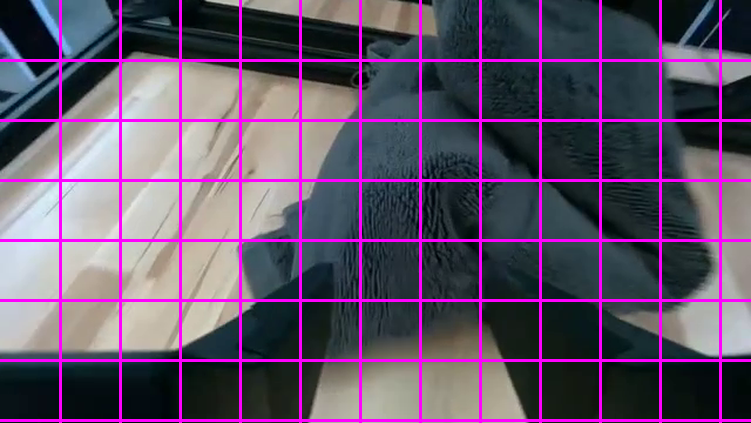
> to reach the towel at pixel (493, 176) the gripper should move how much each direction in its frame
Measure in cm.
3.8 right / 1.6 up / 5.8 forward
